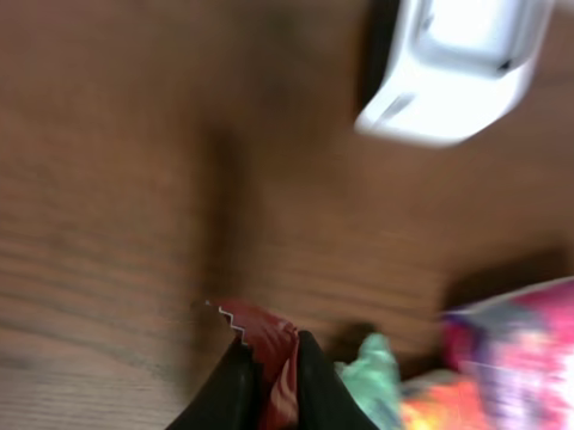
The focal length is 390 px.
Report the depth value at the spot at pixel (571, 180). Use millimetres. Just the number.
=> 327
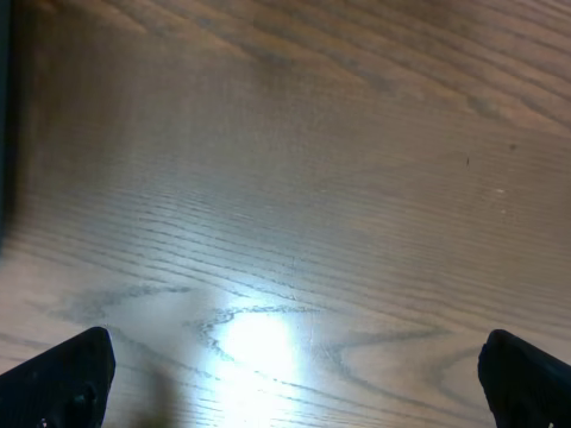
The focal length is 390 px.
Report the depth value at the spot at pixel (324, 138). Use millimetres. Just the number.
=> 296
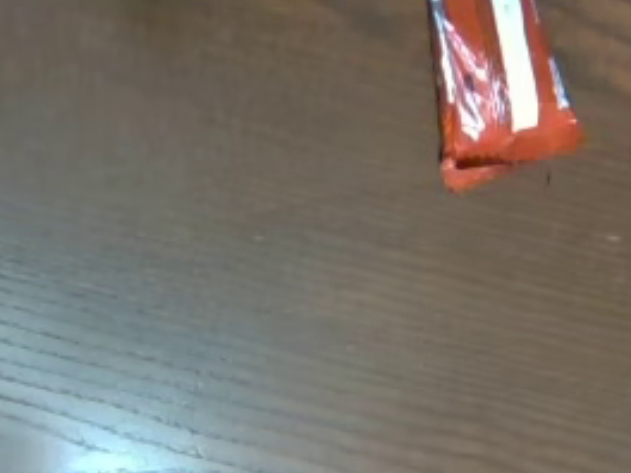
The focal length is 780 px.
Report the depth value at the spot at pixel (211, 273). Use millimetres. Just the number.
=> 304
